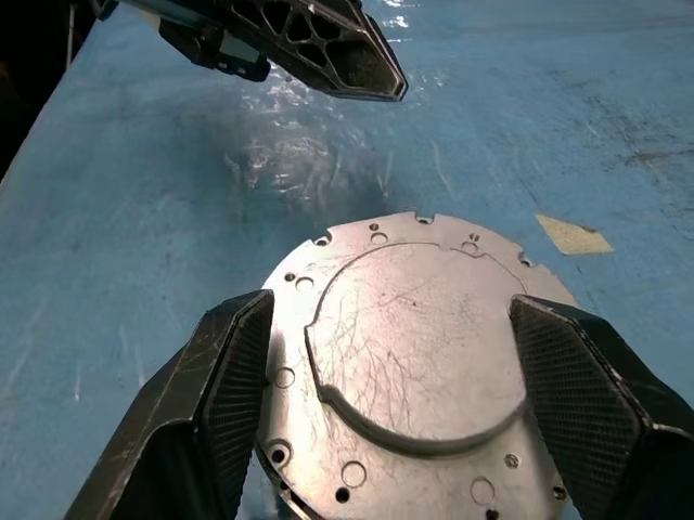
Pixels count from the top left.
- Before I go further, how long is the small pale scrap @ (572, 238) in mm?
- around 28 millimetres
